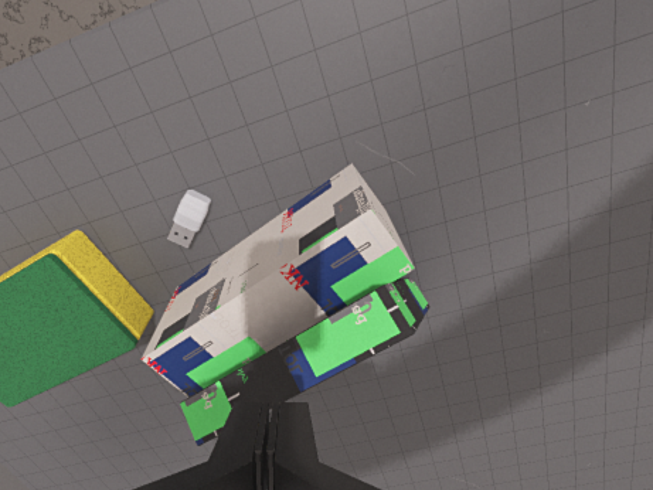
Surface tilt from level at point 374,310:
37 deg
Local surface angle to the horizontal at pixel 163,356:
1 deg
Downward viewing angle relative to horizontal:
61 deg
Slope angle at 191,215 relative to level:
1 deg
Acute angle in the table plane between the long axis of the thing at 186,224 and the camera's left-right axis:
60 deg
